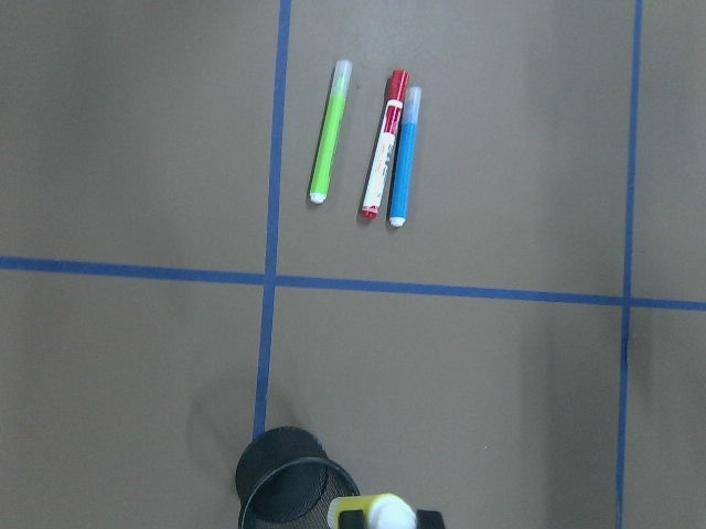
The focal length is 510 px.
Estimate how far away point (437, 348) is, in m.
0.503
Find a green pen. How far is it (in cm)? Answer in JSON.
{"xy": [342, 74], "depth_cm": 48.1}
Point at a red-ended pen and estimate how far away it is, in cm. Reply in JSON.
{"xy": [400, 76], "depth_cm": 49.2}
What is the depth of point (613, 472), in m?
0.554
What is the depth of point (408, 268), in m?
0.498
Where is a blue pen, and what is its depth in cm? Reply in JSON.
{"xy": [408, 137], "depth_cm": 49.1}
